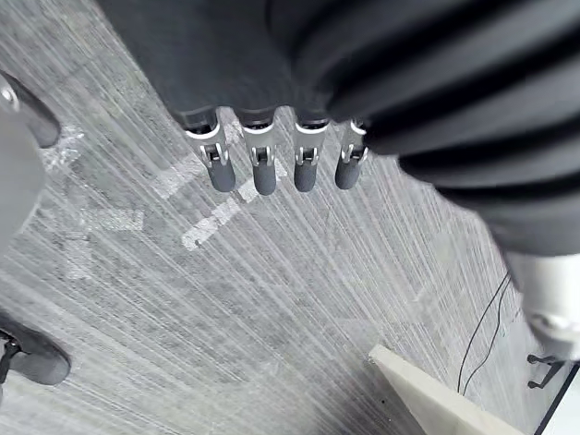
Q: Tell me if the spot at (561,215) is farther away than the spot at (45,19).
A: No
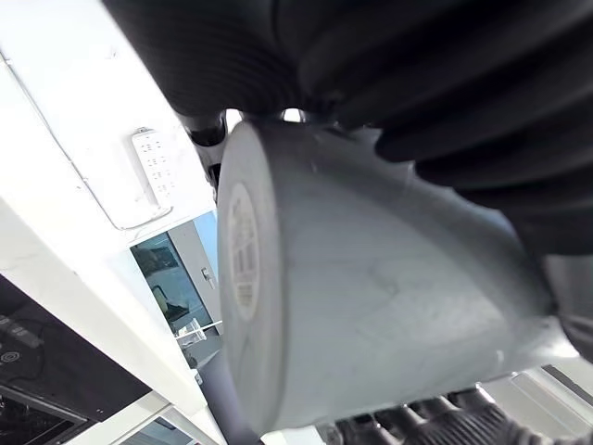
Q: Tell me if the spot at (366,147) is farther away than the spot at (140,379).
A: No
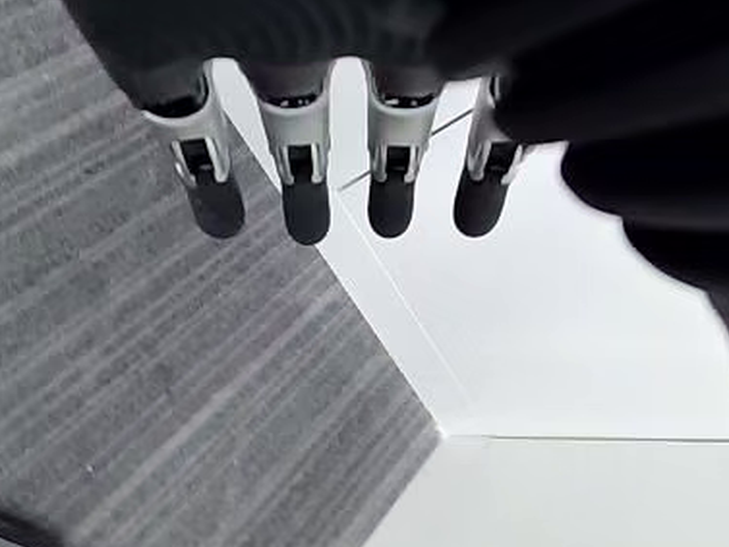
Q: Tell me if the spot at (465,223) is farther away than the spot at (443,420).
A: No
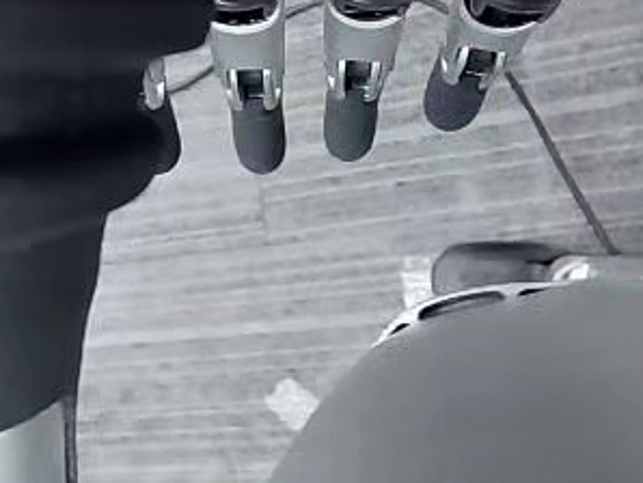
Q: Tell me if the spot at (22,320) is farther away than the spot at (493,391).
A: No
